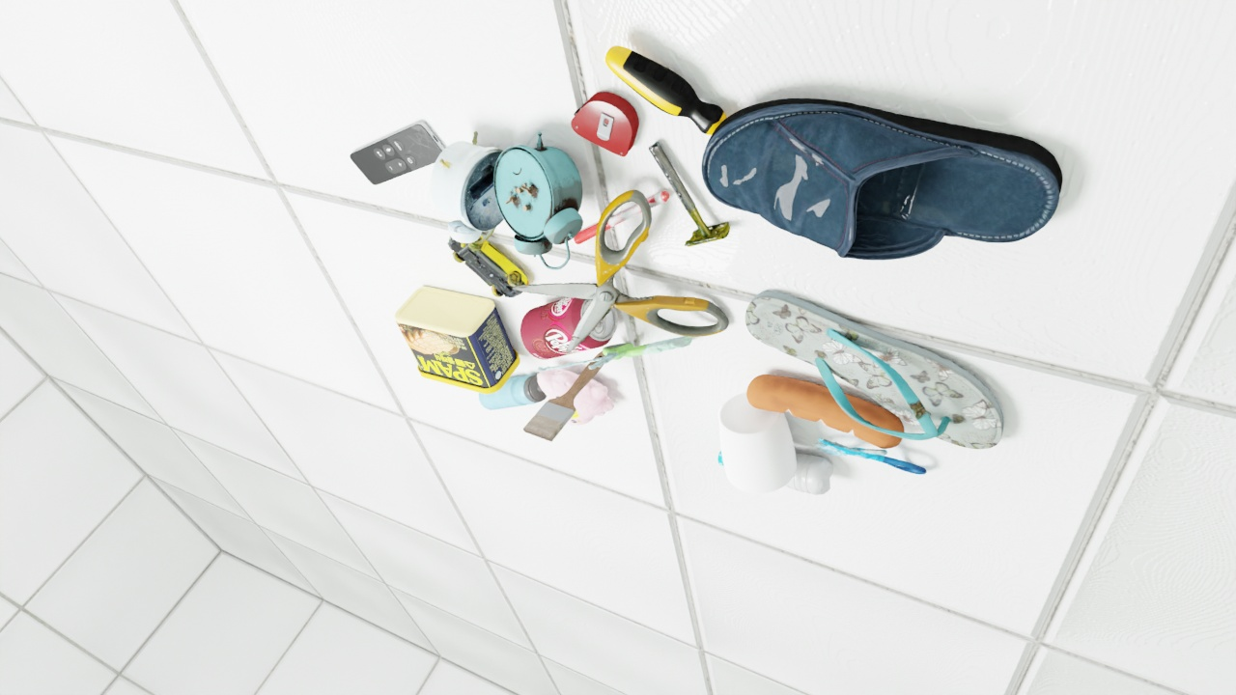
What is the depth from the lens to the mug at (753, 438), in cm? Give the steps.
Edges: (744, 394), (745, 491)
Actual size parallel to the image plane ~ 10.8 cm
Apparent size = sqrt((745 - 744)**2 + (491 - 394)**2) = 97 px
Focal length ~ 890 px
Depth = focal length * actual size / apparent size = 890 * 10.8 / 97 = 99.1 cm
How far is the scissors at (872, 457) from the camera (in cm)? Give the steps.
Edges: (818, 441), (926, 470)
Actual size parallel to the image plane ~ 11.8 cm
Apparent size = sqrt((926 - 818)**2 + (470 - 441)**2) = 112 px
Depth = focal length * actual size / apparent size = 890 * 11.8 / 112 = 93.8 cm
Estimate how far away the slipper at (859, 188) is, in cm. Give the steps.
Edges: (705, 152), (1050, 220)
Actual size parallel to the image plane ~ 26.2 cm
Apparent size = sqrt((1050 - 705)**2 + (220 - 152)**2) = 352 px
Depth = focal length * actual size / apparent size = 890 * 26.2 / 352 = 66.2 cm
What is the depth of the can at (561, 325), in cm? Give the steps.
Edges: (520, 336), (616, 314)
Actual size parallel to the image plane ~ 11.2 cm
Apparent size = sqrt((616 - 520)**2 + (336 - 314)**2) = 98 px
Depth = focal length * actual size / apparent size = 890 * 11.2 / 98 = 101.7 cm
